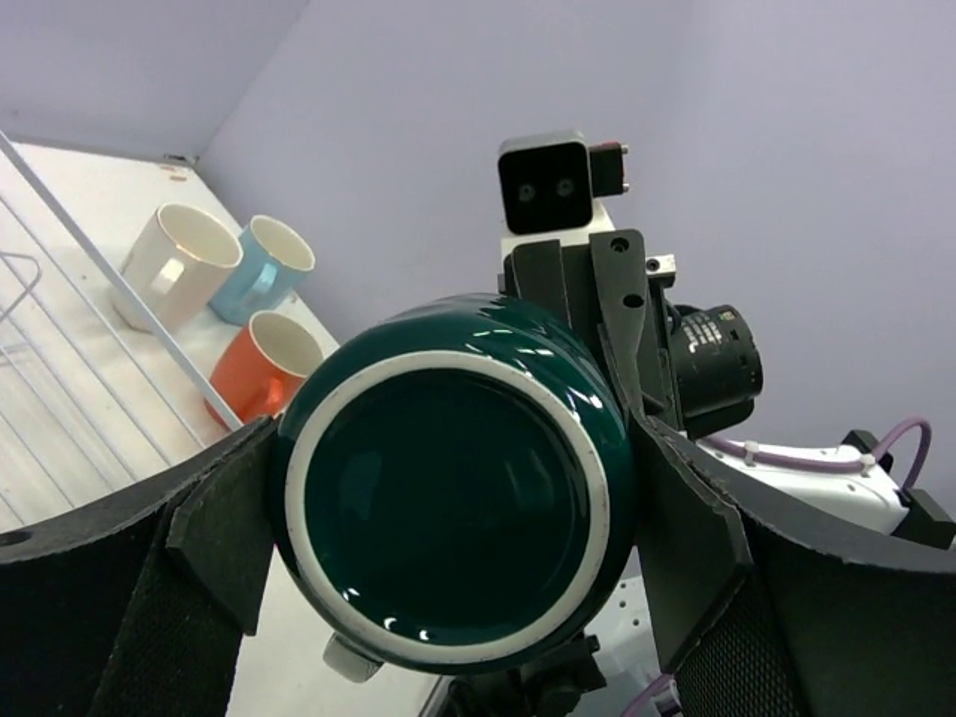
end effector approach distance the dish rack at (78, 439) (centimeters): 17.4
L/R of the dish rack w.r.t. gripper: left
claw tip to the green cup distance (centimeters): 3.2
